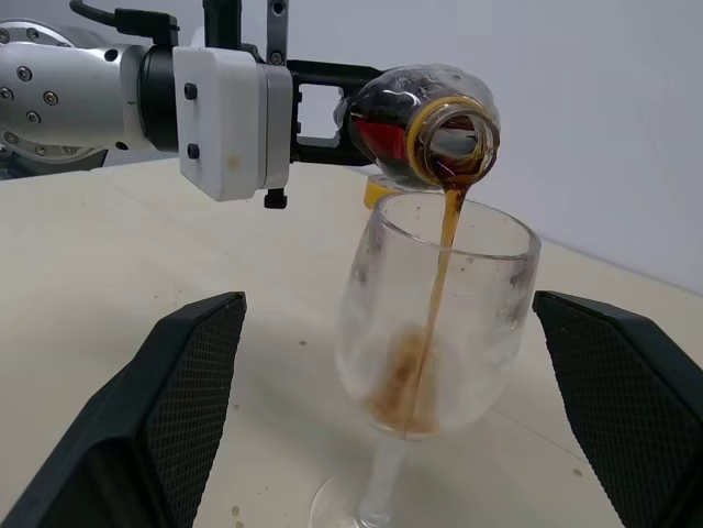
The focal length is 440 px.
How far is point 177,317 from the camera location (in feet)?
0.254

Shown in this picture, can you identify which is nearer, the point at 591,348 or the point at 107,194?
the point at 591,348

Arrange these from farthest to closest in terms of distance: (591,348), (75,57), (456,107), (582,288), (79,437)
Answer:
(582,288) > (75,57) > (456,107) > (591,348) > (79,437)

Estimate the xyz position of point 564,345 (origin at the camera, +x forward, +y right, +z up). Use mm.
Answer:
(90, 46, -17)

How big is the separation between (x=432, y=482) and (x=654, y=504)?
0.682 feet

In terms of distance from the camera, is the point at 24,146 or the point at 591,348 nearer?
the point at 591,348

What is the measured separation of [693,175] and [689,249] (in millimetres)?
89

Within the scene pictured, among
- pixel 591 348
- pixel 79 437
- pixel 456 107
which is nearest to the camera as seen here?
pixel 79 437

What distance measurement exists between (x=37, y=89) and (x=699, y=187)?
24.70 inches

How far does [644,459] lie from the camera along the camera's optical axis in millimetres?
66

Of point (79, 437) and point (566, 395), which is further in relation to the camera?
point (566, 395)

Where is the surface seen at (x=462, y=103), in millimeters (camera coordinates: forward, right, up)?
(137, 37, 51)

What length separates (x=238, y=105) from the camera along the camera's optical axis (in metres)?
0.157

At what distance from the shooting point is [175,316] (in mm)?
78

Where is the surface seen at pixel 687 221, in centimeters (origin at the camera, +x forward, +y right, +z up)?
(51.5, 41.0, 5.2)

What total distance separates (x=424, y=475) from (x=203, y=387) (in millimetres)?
218

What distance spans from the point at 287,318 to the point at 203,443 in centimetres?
29.7

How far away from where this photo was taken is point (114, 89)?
180 mm

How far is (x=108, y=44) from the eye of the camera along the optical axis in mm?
185

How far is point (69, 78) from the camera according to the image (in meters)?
0.179

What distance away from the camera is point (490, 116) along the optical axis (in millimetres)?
140

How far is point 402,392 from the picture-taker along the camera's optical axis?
17.1 cm

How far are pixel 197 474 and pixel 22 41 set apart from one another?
0.668 ft
